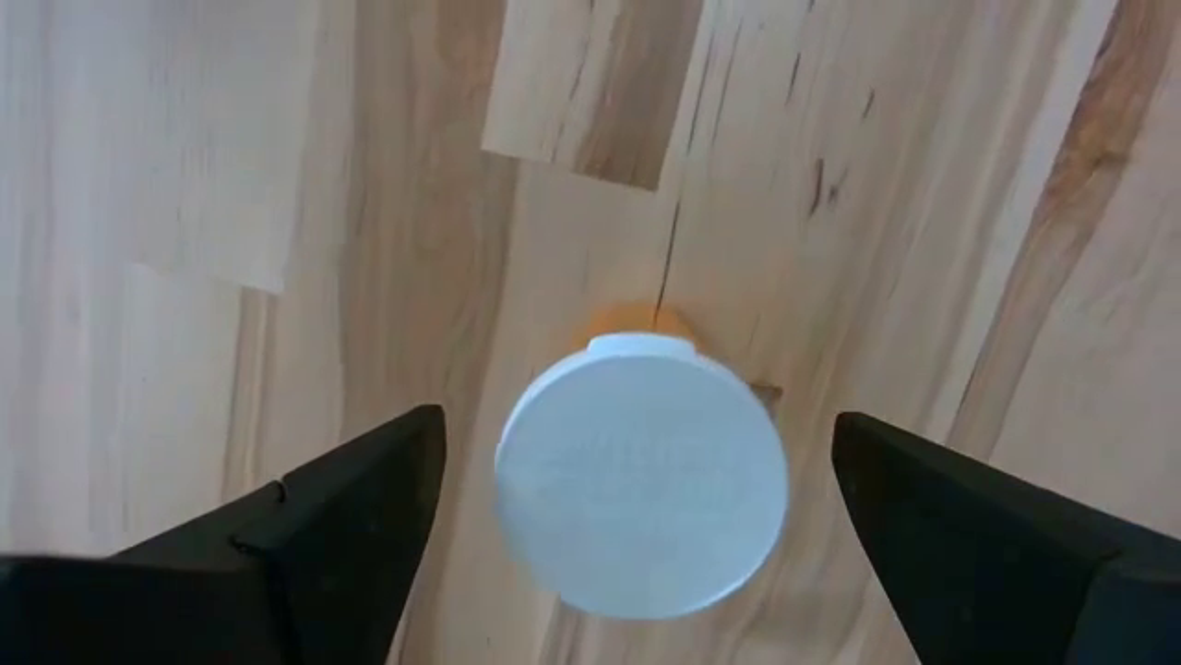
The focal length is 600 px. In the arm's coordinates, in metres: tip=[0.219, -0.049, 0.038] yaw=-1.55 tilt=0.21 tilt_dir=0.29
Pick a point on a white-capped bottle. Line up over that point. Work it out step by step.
White-capped bottle: at (643, 484)
Where the gripper would land: (649, 442)
Error right in the image: about -0.001 m
Error up in the image: about -0.001 m
Image right, in the arm's axes = (cos(yaw), sin(yaw)) = (cos(-1.55), sin(-1.55)) = (0.021, -1.000)
Image up, in the arm's axes = (-sin(yaw), cos(yaw)) = (1.000, 0.021)
Move = error right * image right + error up * image up = -0.001 * (0.021, -1.000) + (-0.001) * (1.000, 0.021) = (-0.001, 0.001) m
Goal = tip + move = (0.219, -0.049) + (-0.001, 0.001) = (0.218, -0.048) m
Distance to move = sqrt((-0.001)^2 + 0.001^2) = 0.001 m
Lined up already (within 0.02 m)? 0.001 < 0.02, so yes
